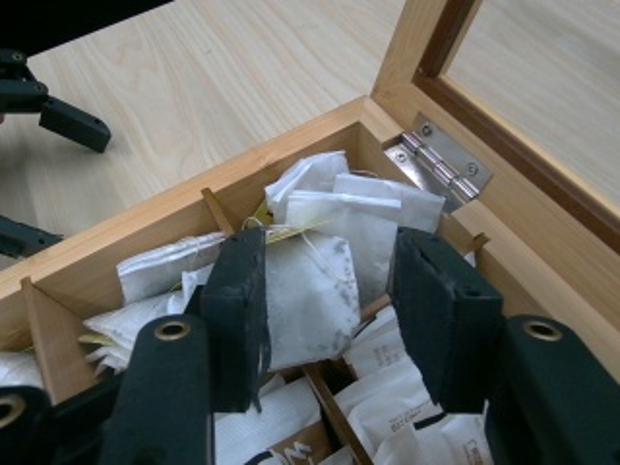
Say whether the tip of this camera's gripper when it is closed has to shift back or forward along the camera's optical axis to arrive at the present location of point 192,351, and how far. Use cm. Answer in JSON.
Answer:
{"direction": "back", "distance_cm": 5.0}

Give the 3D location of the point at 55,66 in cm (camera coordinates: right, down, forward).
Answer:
(-20.3, -13.2, 32.6)

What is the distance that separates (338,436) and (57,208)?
8.71 inches

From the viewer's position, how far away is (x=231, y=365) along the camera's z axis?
72 millimetres

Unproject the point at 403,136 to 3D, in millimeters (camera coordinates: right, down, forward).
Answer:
(37, -38, 166)

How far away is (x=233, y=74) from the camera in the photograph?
30.5 centimetres

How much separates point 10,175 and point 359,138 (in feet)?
0.774

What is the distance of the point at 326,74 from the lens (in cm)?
30.0

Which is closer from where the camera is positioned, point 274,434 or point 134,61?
point 274,434

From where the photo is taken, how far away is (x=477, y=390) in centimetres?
7.5

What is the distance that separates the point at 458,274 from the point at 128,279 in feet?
0.385

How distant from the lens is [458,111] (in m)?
0.150

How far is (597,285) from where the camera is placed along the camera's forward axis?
0.409 feet

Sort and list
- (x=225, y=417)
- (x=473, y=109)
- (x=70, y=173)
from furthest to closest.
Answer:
(x=70, y=173), (x=473, y=109), (x=225, y=417)

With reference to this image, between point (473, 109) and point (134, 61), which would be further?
point (134, 61)

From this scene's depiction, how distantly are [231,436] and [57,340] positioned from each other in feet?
0.228

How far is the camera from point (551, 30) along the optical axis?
1.022 feet

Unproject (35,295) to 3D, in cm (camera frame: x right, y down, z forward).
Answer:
(-9.4, 2.2, 14.0)

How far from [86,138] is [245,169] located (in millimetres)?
158

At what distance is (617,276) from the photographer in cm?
12.0

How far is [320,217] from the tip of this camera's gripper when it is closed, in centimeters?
4.0

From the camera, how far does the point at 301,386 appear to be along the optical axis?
131 millimetres

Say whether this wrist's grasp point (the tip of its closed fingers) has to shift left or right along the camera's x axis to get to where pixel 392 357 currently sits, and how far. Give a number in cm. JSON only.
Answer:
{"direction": "right", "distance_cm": 2.2}

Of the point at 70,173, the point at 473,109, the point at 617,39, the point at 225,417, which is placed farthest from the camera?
the point at 617,39

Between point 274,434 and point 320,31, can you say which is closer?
point 274,434

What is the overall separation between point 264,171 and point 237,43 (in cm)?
20.8

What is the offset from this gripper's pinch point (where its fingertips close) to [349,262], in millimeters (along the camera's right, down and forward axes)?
(7, 2, 9)
